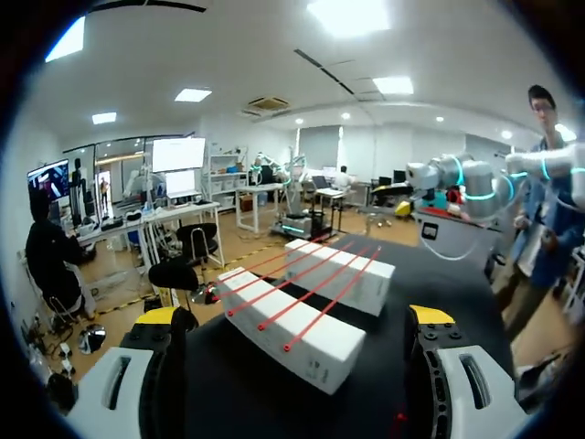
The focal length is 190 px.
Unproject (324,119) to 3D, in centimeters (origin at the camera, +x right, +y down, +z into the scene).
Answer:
(75.2, -295.3, 473.8)

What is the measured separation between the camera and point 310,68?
2093 mm

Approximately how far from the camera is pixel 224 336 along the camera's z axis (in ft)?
1.07

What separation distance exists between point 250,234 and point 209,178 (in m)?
1.93

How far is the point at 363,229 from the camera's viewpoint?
355.9 cm

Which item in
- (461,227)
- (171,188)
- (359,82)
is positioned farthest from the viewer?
(359,82)

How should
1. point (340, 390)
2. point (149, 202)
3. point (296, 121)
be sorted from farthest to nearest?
point (296, 121) → point (149, 202) → point (340, 390)

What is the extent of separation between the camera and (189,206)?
176.2cm

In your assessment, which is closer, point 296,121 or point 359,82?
point 359,82

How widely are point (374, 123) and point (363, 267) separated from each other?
5414 mm

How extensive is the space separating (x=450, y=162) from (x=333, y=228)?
3.06 metres

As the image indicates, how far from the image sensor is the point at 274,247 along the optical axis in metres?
2.72

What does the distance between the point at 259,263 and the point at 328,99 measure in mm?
3446

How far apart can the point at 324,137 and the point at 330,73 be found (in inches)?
138.90

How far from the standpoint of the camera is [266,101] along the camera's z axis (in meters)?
3.49

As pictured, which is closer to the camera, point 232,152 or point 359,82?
point 359,82

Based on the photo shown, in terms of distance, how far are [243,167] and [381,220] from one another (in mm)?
3675

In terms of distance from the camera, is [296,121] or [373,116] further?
[296,121]

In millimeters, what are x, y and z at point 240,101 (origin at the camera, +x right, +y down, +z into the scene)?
(-1175, -2630, 3331)

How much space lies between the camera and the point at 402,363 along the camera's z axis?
0.25m

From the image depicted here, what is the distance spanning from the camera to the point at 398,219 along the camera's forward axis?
14.118 feet

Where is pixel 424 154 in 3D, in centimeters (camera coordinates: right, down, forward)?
(324.3, -183.2, 388.9)

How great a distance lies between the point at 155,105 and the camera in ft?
8.31
